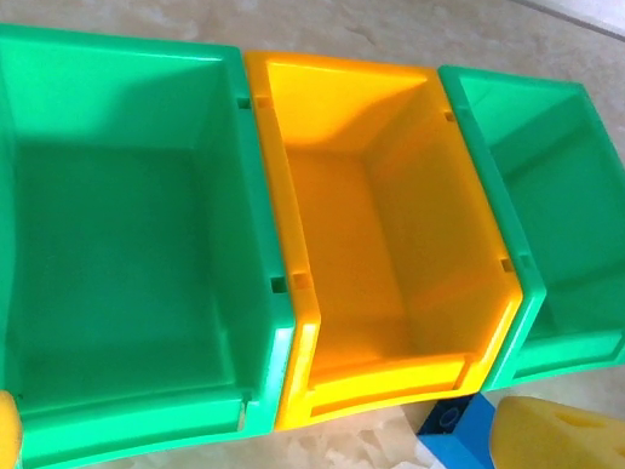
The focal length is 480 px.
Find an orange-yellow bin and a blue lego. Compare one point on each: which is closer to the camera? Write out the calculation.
Orange-yellow bin: at (402, 280), depth ≈ 30.1 cm
Blue lego: at (454, 432), depth ≈ 24.6 cm
Depths: 24.6 < 30.1
Answer: blue lego
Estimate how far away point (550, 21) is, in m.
0.486
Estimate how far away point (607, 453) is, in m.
0.068
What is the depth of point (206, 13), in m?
0.346
